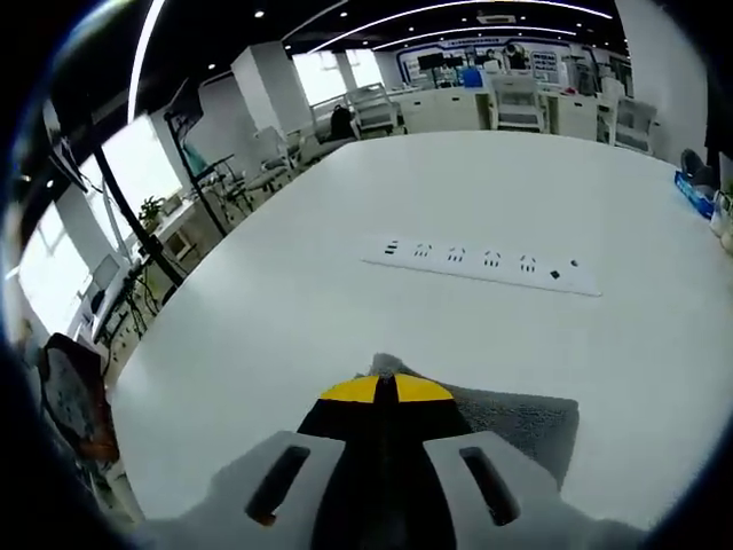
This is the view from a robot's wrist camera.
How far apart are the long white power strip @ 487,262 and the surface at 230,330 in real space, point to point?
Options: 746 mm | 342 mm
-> 342 mm
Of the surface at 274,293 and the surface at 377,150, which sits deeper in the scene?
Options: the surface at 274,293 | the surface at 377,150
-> the surface at 377,150
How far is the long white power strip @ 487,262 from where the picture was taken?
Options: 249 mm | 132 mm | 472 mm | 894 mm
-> 249 mm
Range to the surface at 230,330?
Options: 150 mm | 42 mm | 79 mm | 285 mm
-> 285 mm
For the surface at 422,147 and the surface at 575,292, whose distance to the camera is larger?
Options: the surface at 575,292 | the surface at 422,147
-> the surface at 422,147
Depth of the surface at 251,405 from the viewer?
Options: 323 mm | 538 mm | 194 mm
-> 194 mm
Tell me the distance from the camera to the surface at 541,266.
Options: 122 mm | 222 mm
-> 222 mm
